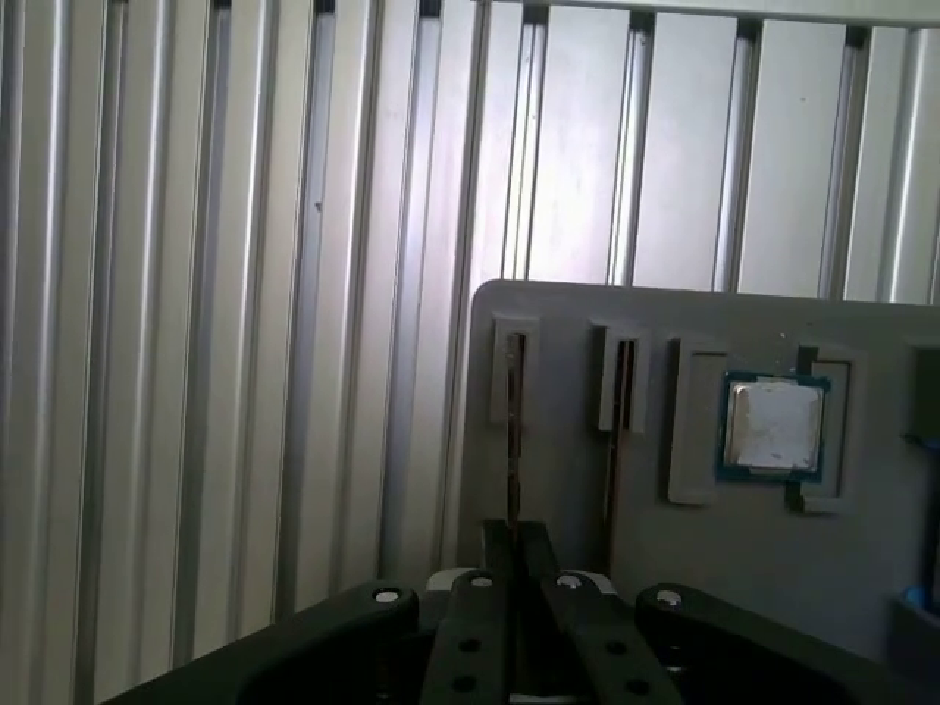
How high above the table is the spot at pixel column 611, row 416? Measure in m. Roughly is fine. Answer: The spot at pixel column 611, row 416 is 0.02 meters above the table.
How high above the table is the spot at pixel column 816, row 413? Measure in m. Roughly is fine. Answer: Measured up from the table, the spot at pixel column 816, row 413 is at 0.02 meters.
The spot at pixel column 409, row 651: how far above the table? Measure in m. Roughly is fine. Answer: The spot at pixel column 409, row 651 is 0.12 meters above the table.
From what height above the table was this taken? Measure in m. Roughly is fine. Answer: The camera is 0.22 meters above the table.
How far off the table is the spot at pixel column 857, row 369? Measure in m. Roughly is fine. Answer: The spot at pixel column 857, row 369 is 0.02 meters above the table.
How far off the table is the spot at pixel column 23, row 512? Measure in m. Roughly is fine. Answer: Relative to the table, the height of the spot at pixel column 23, row 512 is 0.00 meters.
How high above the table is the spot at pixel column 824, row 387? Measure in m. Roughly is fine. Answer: Measured up from the table, the spot at pixel column 824, row 387 is at 0.02 meters.
